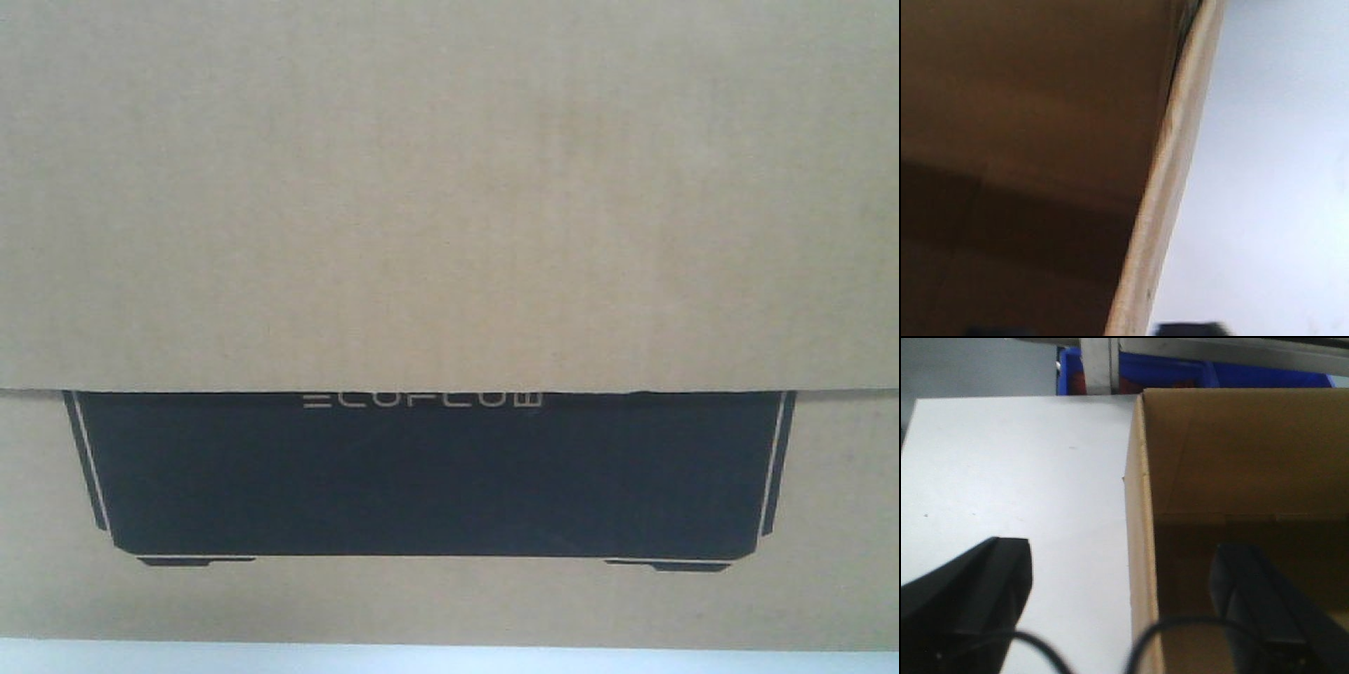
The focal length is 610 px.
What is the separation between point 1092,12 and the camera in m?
0.27

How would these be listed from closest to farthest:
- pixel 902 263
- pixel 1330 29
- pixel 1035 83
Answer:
pixel 1035 83 < pixel 902 263 < pixel 1330 29

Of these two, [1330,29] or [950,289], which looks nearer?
[950,289]

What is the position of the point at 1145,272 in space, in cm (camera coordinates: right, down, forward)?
(0.6, 3.1, 18.5)

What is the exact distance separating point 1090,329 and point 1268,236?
16.5 centimetres

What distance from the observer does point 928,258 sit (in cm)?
43.0

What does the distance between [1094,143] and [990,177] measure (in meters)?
0.11

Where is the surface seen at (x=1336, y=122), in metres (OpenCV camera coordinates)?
(0.178, -0.038, 0.538)

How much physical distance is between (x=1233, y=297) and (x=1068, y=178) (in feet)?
0.50

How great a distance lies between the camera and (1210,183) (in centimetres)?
50.6

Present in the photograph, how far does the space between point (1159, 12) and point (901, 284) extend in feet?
0.91

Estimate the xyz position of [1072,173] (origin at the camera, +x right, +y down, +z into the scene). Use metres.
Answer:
(-0.038, 0.004, 0.437)

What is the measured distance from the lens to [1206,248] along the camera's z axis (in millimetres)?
480

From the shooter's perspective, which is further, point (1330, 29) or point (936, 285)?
point (1330, 29)

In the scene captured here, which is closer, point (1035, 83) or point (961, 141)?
point (1035, 83)

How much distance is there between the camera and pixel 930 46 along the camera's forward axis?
13.30 inches

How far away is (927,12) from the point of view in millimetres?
308

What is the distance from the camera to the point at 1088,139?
391mm

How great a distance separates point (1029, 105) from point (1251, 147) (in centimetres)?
22.4

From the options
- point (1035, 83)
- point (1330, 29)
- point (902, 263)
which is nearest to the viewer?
point (1035, 83)

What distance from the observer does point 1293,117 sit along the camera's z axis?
539 millimetres

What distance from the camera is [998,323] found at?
40.9 cm

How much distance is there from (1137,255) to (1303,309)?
32.6cm
